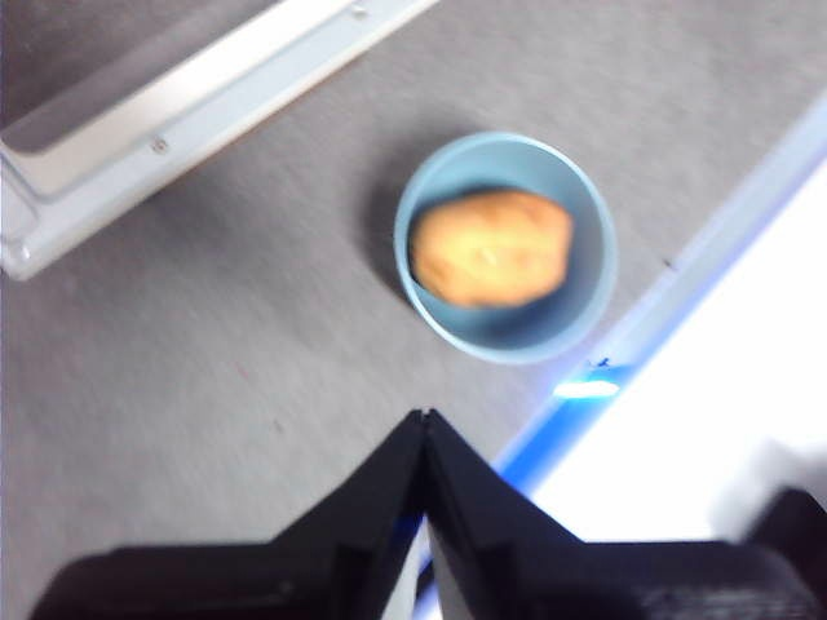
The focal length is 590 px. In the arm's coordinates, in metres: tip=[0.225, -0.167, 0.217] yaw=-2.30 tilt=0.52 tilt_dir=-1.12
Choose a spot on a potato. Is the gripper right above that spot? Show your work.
Potato: pixel (491, 248)
Spot straight below the gripper: (345, 409)
Error right in the image ≈ 0.069 m
Error up in the image ≈ 0.083 m
Image right, in the arm's axes = (cos(yaw), sin(yaw)) = (cos(-2.30), sin(-2.30)) = (-0.666, -0.746)
Image up, in the arm's axes = (-sin(yaw), cos(yaw)) = (0.746, -0.666)
Move = error right × image right + error up × image up = 0.069 × (-0.666, -0.746) + 0.083 × (0.746, -0.666) = (0.016, -0.107) m
Target = tip + move = (0.225, -0.167) + (0.016, -0.107) = (0.241, -0.274) m
Length of the move = √(0.016² + (-0.107)²) = 0.108 m
Lined up (within 0.02 m)? 0.108 ≥ 0.02, so no
